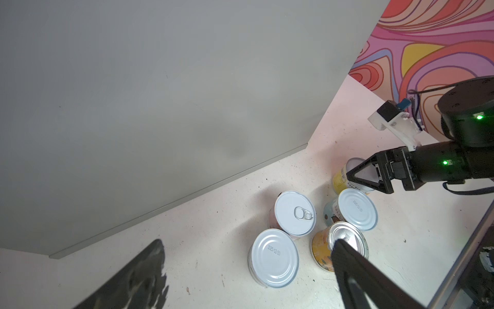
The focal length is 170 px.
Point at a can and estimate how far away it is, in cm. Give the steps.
Pixel: (273, 262)
Endpoints: (247, 258), (298, 258)
Span in pixels = 298 - 247 = 51 px
Actual span ≈ 7.9 cm
Distance = focal length · actual span / span in pixels = 170 · 7.9 / 51 = 26.3 cm
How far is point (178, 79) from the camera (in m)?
0.16
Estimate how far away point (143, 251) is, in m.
0.08
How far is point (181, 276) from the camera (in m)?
0.29
